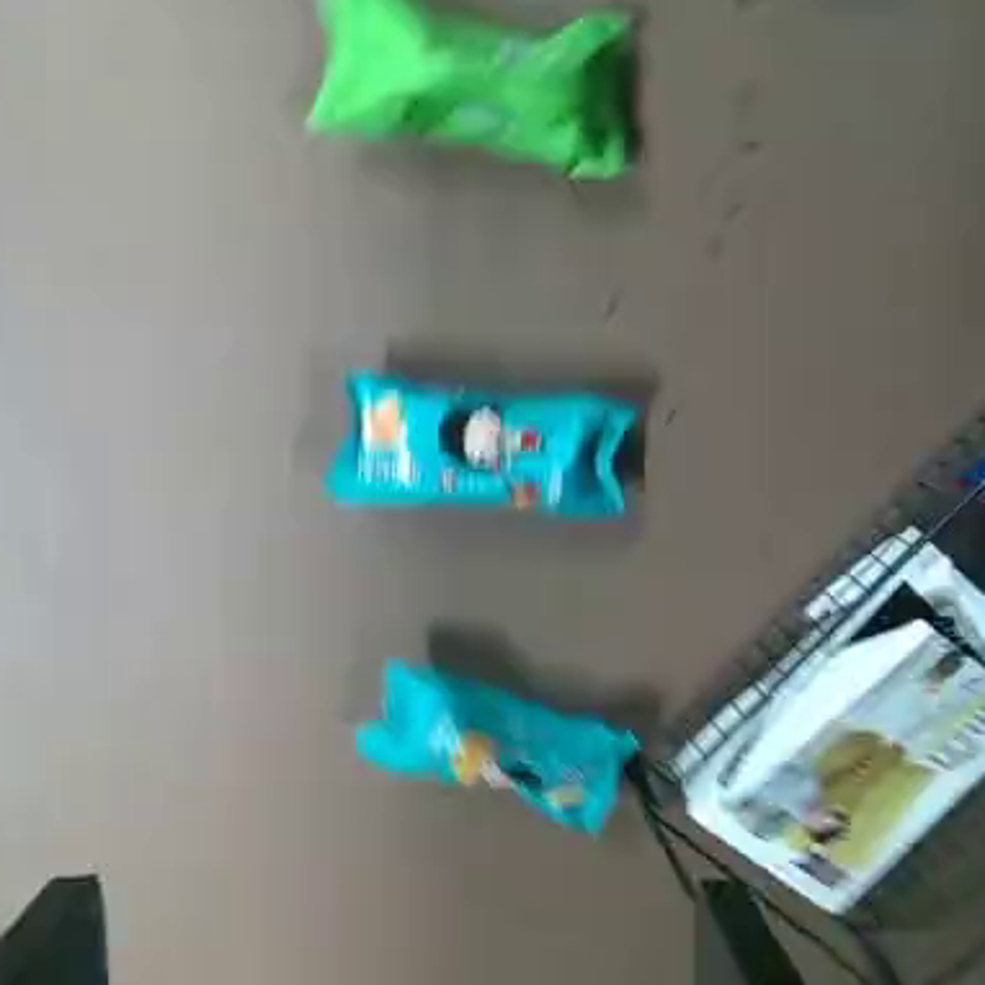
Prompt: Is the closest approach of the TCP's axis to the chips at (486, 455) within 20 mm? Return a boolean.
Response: false

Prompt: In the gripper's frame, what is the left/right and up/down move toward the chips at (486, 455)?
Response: right: 17 mm, then up: 58 mm

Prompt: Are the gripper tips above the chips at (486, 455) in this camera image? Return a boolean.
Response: false

